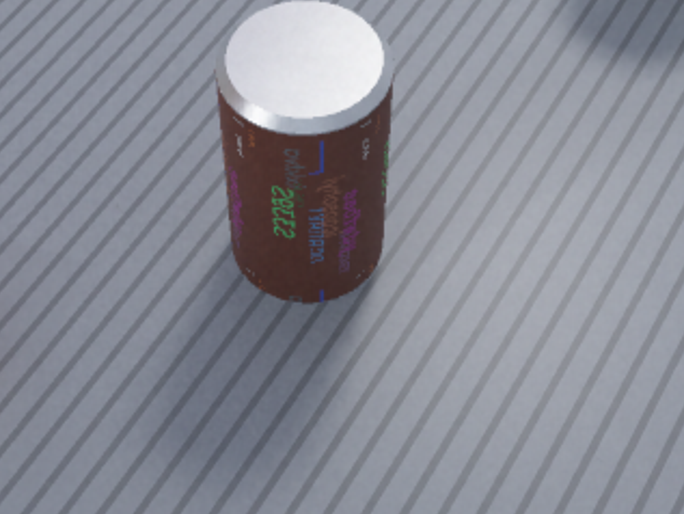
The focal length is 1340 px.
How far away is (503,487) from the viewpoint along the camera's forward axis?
53.0cm

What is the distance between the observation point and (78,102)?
0.635 meters

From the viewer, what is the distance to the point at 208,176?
2.006ft

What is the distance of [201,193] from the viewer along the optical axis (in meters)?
0.606

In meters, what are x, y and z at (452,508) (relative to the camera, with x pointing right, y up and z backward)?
(0.041, -0.095, -0.524)

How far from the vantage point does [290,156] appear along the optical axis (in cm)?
48.6

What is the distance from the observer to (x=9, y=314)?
0.569 m

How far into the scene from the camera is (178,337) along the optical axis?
1.850 ft

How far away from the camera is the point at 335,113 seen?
18.70 inches
